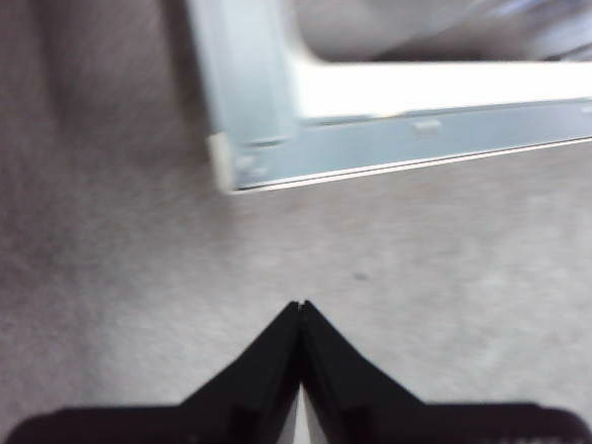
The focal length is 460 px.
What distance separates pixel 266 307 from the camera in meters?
0.19

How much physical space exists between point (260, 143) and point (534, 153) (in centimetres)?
20.9

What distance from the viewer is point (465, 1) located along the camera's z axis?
0.25 m

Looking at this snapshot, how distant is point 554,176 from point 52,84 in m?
0.28

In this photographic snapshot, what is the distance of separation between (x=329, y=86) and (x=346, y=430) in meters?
0.12

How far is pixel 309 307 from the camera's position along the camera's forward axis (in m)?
0.13

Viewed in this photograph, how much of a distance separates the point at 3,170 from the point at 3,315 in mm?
47

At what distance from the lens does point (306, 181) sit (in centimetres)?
15.2

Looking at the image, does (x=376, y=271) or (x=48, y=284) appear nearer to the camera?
(x=48, y=284)

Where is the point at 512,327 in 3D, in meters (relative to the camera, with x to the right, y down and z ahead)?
(0.128, 0.063, 0.272)

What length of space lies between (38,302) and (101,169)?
0.162 feet

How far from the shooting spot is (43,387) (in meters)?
0.15

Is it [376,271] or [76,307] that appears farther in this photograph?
[376,271]

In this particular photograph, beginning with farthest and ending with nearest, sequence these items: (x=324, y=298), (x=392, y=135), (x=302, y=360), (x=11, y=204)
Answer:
1. (x=324, y=298)
2. (x=392, y=135)
3. (x=11, y=204)
4. (x=302, y=360)

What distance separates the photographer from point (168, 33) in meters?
0.17

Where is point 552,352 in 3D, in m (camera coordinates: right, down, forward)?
(0.162, 0.083, 0.291)

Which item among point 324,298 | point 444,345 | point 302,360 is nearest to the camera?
point 302,360

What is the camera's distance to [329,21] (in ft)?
0.68

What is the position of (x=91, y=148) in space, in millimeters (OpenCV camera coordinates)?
(-71, -26, 161)

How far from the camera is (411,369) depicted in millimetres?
233

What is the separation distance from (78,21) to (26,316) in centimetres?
10.1

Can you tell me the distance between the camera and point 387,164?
169mm

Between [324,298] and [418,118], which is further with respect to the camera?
[324,298]
